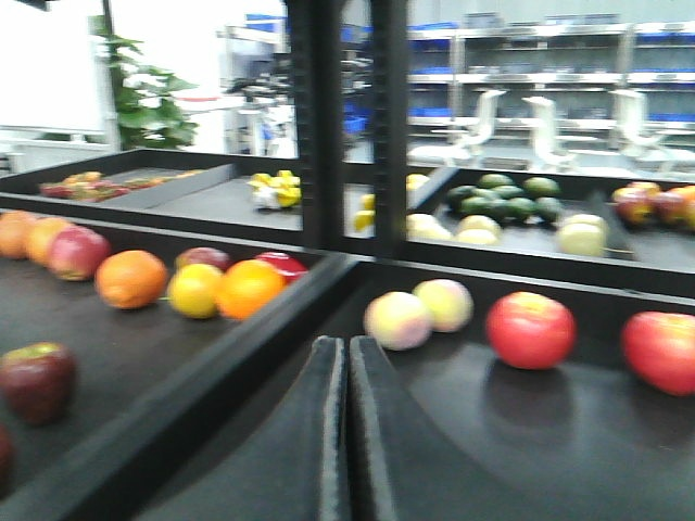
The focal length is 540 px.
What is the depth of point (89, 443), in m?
0.444
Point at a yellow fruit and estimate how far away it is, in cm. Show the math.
Location: (197, 291)
Edge pixels: (189, 317), (198, 264)
Size in the image = sqrt((198 - 189)^2 + (317 - 264)^2) = 54 px
Real size: about 7.9 cm
Distance from the camera = focal length * real size / size in the image = 540 * 7.9 / 54 = 79.0 cm
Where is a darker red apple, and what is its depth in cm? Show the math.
Location: (36, 380)
Edge pixels: (39, 343), (39, 424)
Size in the image = 424 - 343 = 81 px
Real size: about 8.3 cm
Distance from the camera = focal length * real size / size in the image = 540 * 8.3 / 81 = 55.3 cm
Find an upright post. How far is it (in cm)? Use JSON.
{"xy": [319, 119], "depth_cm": 86.4}
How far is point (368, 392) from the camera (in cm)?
9.1
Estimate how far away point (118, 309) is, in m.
0.847
